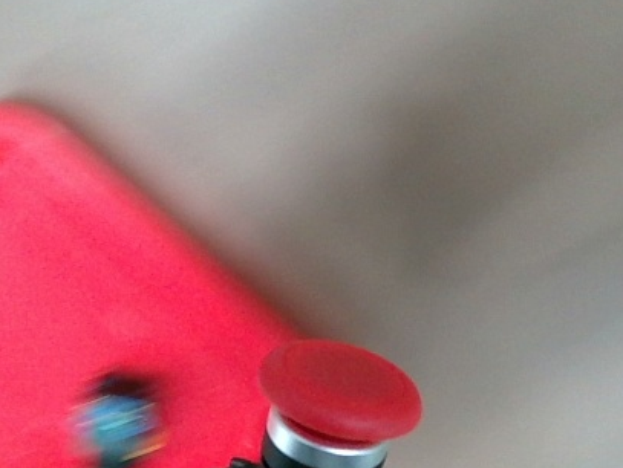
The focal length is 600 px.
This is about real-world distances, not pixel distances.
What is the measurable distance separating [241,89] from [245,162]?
3.4 centimetres

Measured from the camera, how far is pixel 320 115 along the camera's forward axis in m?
0.28

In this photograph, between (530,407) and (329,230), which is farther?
(530,407)

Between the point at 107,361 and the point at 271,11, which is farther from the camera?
the point at 107,361

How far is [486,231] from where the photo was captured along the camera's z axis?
0.31 metres

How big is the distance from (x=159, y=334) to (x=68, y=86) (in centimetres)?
13.5

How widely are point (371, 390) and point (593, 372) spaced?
0.26 meters

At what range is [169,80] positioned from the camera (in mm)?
277

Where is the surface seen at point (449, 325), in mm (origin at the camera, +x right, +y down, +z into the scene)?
(78, 51, 328)

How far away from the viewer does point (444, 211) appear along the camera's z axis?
302mm

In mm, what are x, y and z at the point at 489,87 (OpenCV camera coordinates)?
(82, -68, 277)

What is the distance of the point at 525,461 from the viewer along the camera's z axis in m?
0.37

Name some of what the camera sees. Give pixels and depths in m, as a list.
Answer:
- red button [339, 413]: 0.121 m

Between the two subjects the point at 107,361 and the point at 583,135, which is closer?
the point at 583,135

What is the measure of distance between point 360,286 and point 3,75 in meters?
0.20

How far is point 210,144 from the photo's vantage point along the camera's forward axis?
28.9 cm

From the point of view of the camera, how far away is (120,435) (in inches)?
13.80

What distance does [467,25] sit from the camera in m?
0.27
